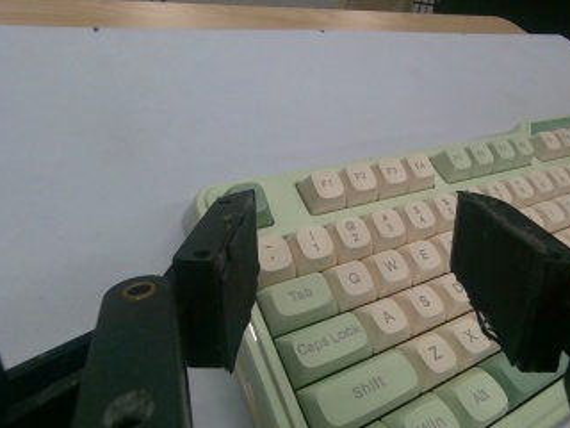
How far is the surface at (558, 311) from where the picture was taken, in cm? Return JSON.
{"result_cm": 7.1}
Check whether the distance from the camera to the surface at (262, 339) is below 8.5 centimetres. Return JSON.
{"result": false}
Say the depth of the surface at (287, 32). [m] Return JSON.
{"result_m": 0.362}
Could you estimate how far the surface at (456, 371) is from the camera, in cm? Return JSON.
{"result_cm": 13.7}
